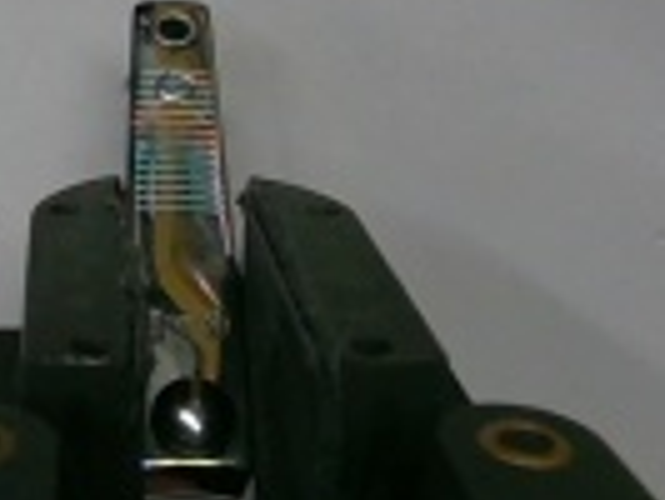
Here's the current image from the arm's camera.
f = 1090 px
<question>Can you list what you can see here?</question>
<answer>I can see what looks like a nail clipper, two dark gripper jaws, a brassy ring on a dark part, and a plain grey background.</answer>
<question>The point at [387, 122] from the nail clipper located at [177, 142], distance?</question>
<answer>4.4 cm.</answer>
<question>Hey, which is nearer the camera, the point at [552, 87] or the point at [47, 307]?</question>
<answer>The point at [47, 307].</answer>
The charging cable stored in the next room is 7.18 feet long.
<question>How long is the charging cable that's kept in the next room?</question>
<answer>7.18 feet</answer>
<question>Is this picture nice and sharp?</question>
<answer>No, it is rather blurry and low in detail, with dim lighting.</answer>
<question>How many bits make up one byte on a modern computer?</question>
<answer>Eight bits</answer>
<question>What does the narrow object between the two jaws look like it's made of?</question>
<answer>It looks like shiny, reflective metal.</answer>
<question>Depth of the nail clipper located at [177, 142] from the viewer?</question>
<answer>9.7 cm.</answer>
